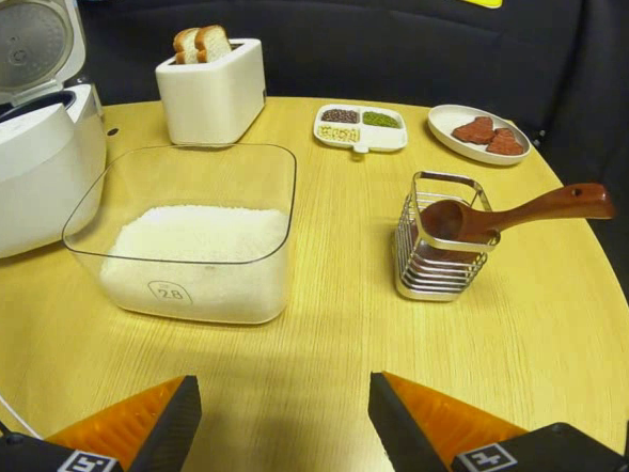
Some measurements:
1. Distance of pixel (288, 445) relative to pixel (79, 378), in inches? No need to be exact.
8 in.
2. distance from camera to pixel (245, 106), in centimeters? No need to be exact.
53 cm.
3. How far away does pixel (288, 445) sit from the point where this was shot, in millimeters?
229 mm.
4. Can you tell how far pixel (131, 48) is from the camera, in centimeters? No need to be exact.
63 cm.
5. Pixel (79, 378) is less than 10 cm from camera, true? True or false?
False.
